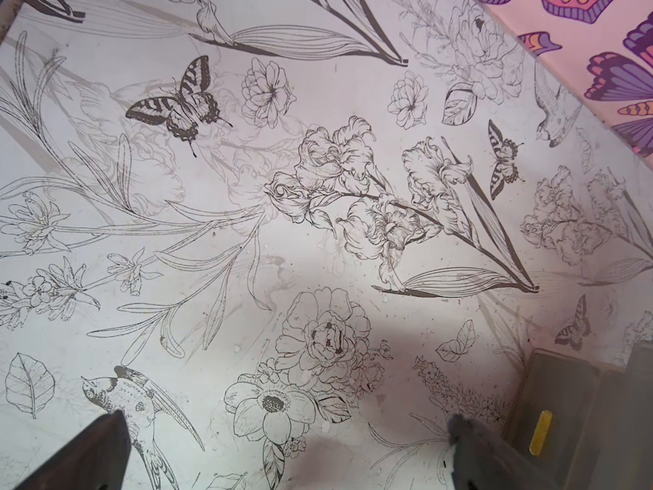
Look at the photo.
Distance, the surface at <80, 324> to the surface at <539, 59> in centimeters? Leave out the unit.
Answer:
64.2
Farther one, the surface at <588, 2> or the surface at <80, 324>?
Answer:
surface at <588, 2>
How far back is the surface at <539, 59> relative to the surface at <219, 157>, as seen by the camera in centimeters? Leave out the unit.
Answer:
20.4
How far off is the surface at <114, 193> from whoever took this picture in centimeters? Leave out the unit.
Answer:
27.6
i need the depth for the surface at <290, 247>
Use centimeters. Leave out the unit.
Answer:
34.8
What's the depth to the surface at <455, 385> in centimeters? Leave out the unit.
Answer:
44.6
